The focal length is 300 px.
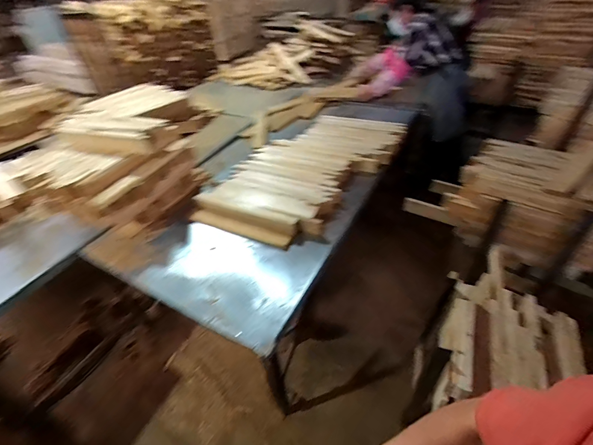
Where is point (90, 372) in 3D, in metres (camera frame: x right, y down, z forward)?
(-0.978, 0.715, 1.438)

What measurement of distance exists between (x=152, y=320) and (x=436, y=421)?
156.9 cm

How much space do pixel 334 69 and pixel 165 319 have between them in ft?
7.019

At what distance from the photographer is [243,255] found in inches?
47.82

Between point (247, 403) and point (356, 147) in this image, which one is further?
point (356, 147)

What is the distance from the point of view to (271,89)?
8.017ft

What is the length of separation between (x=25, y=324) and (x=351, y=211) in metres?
1.865

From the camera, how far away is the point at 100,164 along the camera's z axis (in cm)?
118.6

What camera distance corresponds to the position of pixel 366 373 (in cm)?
146.9

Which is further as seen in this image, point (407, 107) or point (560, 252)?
point (407, 107)

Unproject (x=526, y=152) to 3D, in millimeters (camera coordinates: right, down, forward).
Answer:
(1035, -312, 1360)

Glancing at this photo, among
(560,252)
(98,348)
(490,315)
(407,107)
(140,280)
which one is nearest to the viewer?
(490,315)

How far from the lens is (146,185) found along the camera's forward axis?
1.242 meters

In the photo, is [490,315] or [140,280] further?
[140,280]

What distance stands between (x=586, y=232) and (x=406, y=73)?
1.470 meters

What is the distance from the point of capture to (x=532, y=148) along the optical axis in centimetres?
138.8

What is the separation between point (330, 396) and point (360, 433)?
190mm

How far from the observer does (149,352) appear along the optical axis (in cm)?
157.4

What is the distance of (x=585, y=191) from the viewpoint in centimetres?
117.9

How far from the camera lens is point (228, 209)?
130.0 cm

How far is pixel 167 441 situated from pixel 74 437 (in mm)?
397

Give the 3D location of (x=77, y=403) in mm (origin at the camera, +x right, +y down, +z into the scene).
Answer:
(-972, 802, 1341)

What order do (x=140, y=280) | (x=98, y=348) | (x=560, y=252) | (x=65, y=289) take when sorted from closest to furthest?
(x=140, y=280) → (x=560, y=252) → (x=98, y=348) → (x=65, y=289)
